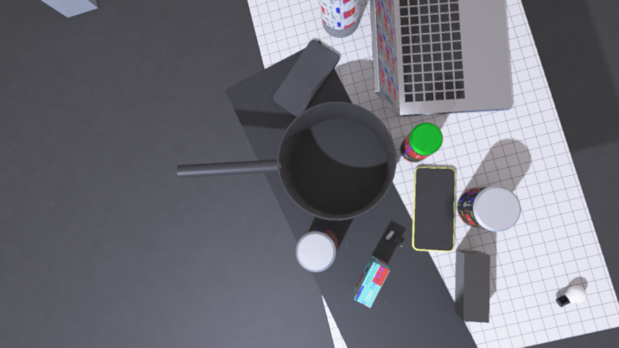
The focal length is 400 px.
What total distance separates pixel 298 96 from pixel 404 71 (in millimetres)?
211

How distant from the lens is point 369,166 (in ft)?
2.536

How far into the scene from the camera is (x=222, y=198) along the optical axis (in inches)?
58.59

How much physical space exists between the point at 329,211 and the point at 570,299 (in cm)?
44.9

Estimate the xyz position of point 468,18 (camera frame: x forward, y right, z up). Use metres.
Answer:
(0.766, 0.303, 0.297)

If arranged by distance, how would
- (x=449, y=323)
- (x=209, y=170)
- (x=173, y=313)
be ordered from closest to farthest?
(x=209, y=170), (x=449, y=323), (x=173, y=313)

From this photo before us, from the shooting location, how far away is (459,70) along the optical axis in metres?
0.761

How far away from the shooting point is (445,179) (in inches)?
29.60

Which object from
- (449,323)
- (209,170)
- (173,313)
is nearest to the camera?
(209,170)

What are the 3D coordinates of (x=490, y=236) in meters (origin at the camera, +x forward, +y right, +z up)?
(0.745, 0.336, -0.116)

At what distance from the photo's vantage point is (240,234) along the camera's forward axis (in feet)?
4.829

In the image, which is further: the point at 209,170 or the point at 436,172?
the point at 436,172

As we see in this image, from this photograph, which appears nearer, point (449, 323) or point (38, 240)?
point (449, 323)

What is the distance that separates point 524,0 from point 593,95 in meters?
0.411

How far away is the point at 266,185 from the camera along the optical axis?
1.474 metres

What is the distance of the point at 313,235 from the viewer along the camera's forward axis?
65.7 centimetres

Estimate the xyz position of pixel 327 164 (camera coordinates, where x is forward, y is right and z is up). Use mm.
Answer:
(782, 36, 18)

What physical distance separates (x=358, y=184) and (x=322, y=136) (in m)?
0.118

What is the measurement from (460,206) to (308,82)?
372mm

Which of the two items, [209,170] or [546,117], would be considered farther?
[546,117]

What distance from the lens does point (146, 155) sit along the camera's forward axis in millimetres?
1532

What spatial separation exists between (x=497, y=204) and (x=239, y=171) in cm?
42.4

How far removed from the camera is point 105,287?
1.512m
